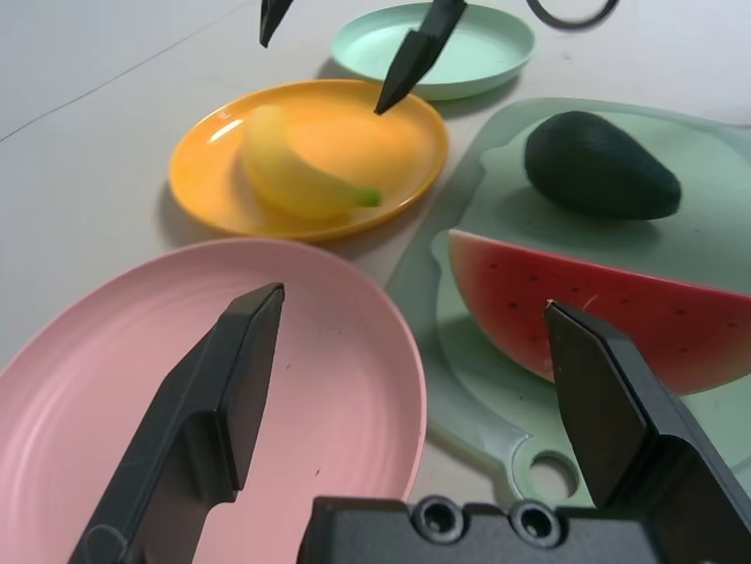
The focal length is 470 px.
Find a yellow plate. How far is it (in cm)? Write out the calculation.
Position in the image: (394, 152)
Endpoints: (171, 160), (444, 160)
Apparent size = 444 - 171 = 273 px
Real size ~ 17.7 cm
Depth = focal length * real size / apparent size = 470 * 17.7 / 273 = 30.5 cm
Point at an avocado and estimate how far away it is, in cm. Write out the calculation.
Position in the image: (582, 161)
Endpoints: (534, 132), (666, 215)
Apparent size = sqrt((666 - 534)**2 + (215 - 132)**2) = 156 px
Real size ~ 8.3 cm
Depth = focal length * real size / apparent size = 470 * 8.3 / 156 = 25.0 cm
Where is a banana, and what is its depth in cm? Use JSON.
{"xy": [293, 187], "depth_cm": 26.6}
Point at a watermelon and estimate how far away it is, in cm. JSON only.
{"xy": [689, 329], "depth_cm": 15.3}
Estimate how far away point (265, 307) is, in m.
0.109
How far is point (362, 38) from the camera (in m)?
0.457
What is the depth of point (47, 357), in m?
0.200
